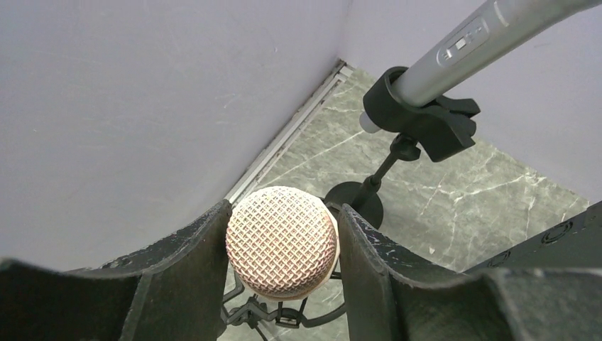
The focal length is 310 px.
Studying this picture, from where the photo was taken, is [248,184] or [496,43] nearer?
[496,43]

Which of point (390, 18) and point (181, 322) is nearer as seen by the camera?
point (181, 322)

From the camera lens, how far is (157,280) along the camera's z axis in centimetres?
6.7

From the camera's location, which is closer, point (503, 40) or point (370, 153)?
point (503, 40)

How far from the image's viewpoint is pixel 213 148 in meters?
0.451

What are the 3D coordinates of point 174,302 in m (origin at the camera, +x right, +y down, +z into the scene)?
(-0.032, 0.033, 0.076)

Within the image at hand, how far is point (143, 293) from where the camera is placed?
61mm

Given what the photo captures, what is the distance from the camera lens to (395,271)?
71 millimetres

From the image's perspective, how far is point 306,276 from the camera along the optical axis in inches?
4.29

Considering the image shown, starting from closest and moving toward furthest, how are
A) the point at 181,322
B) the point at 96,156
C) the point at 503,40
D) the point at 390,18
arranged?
the point at 181,322 < the point at 503,40 < the point at 96,156 < the point at 390,18

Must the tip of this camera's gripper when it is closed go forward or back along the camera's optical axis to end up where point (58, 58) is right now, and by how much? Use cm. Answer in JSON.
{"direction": "forward", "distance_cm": 5.4}

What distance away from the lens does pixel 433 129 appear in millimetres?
267

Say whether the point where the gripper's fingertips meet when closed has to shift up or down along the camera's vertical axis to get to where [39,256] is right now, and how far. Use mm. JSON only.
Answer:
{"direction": "down", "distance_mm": 63}

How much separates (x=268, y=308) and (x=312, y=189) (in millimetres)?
218

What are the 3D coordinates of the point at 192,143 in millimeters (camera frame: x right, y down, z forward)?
(-140, -37, 399)

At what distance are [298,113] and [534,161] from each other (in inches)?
19.09

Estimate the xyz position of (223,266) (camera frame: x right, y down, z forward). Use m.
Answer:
(-0.031, 0.038, 0.124)

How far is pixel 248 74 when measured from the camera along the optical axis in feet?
1.373

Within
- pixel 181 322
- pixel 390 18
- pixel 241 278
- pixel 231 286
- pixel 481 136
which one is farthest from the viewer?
pixel 481 136

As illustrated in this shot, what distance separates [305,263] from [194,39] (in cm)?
27.0

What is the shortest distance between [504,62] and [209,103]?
0.478 meters

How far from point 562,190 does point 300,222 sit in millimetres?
709

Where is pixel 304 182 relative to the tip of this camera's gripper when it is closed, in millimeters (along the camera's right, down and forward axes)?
(15, 2, 430)

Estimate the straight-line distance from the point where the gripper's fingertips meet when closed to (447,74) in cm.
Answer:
15.5

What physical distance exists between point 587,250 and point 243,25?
434 mm

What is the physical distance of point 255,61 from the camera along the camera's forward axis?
16.24 inches

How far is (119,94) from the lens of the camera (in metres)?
0.261
